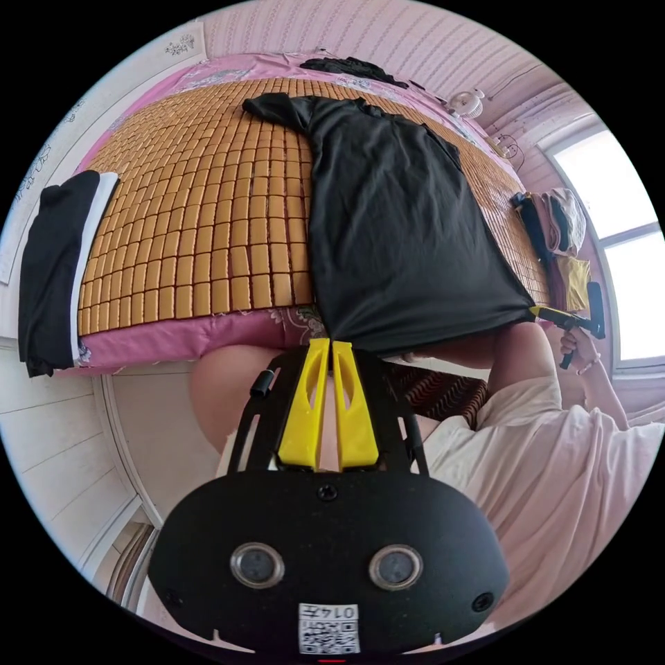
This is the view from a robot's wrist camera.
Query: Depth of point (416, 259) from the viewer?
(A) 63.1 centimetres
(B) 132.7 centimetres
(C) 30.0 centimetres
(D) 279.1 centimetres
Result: (C) 30.0 centimetres
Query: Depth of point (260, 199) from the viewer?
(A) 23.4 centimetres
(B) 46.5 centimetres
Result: (A) 23.4 centimetres
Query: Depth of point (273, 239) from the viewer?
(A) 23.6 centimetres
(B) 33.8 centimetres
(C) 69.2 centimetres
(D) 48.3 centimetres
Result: (A) 23.6 centimetres
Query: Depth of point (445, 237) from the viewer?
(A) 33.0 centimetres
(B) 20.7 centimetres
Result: (A) 33.0 centimetres
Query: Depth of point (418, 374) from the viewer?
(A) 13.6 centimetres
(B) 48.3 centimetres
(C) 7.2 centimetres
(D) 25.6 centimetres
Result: (B) 48.3 centimetres
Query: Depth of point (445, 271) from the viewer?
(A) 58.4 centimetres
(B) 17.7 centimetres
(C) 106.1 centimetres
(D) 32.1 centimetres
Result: (D) 32.1 centimetres
